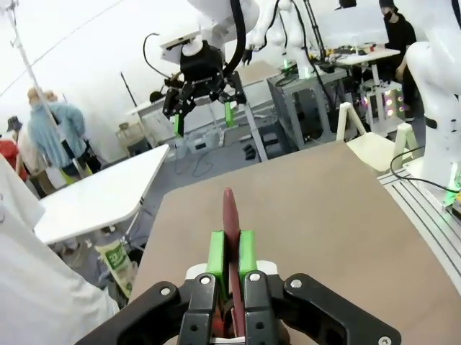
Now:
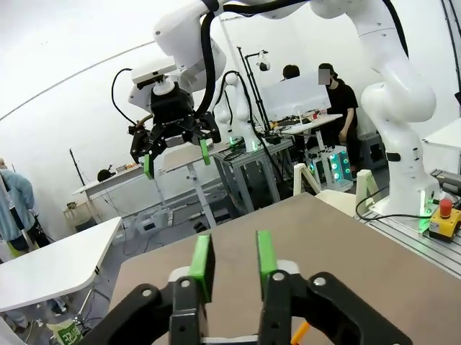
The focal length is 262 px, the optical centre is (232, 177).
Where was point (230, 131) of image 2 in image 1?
[284, 54]
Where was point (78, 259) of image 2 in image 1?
[125, 188]
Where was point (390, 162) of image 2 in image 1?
[427, 127]
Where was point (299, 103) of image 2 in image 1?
[356, 34]
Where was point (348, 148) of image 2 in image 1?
[403, 86]
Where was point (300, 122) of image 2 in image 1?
[355, 53]
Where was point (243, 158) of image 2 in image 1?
[294, 85]
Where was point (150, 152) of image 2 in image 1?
[180, 111]
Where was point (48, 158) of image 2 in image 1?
[99, 83]
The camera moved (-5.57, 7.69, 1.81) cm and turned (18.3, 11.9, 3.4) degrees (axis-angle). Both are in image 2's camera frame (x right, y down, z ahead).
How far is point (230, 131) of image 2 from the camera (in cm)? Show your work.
In image 1: (284, 54)
Lens distortion: too large to triangulate
Depth by eye: about 333.4 cm
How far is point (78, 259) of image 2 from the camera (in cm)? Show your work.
In image 1: (125, 188)
Lens distortion: too large to triangulate
Depth by eye: about 83.4 cm
